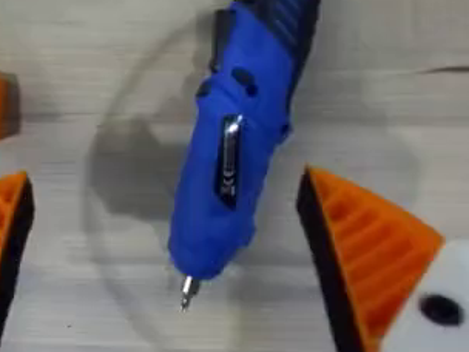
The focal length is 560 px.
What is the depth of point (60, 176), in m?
0.35
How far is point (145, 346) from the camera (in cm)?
36.8
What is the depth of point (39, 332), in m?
0.37
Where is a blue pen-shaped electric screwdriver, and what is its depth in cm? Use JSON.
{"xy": [264, 27], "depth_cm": 29.6}
